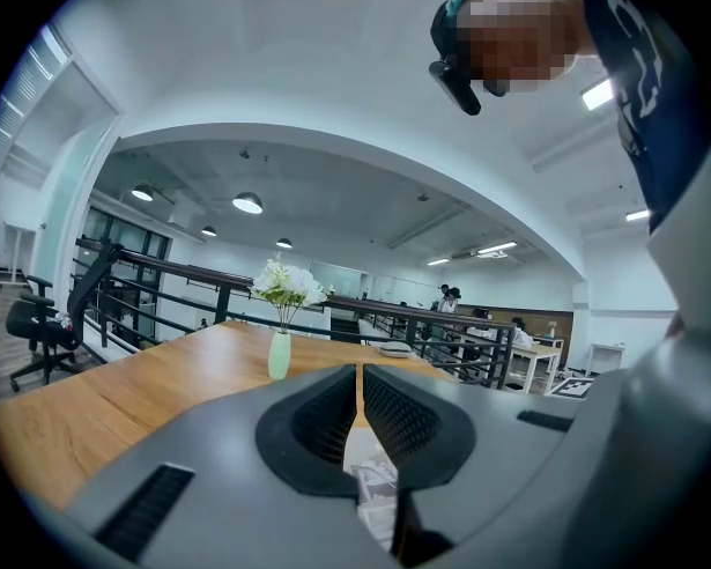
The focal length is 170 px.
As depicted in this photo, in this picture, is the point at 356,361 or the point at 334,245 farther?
the point at 334,245

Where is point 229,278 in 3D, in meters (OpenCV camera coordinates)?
(-0.763, -0.037, 0.929)

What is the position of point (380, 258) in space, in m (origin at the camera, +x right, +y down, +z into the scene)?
(0.739, -0.760, 5.012)

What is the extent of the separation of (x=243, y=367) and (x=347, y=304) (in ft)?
2.218

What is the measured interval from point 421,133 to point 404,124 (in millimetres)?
179

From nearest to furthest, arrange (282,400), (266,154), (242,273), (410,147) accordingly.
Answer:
(282,400), (410,147), (266,154), (242,273)

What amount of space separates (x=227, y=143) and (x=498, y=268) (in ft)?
23.508

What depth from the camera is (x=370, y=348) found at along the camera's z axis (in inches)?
33.47

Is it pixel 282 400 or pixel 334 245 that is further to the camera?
pixel 334 245

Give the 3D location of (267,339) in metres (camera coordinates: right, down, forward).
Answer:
(-0.377, 0.236, 0.689)

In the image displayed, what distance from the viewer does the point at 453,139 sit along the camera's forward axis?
133.7 cm

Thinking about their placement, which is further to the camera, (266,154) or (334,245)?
(334,245)

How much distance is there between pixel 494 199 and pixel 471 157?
0.500m

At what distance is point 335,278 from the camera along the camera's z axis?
4935mm

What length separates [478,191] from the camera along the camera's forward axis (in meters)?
1.305

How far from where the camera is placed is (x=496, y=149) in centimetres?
149.9

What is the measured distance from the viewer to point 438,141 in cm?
127.7

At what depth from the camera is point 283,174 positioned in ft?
9.681

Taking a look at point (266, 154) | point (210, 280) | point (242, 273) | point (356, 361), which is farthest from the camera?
point (242, 273)

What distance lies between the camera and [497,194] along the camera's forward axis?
1.393 metres

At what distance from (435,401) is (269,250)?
17.952ft

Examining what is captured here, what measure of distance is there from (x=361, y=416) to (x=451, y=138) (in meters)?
2.265

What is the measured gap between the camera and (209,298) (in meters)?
4.459
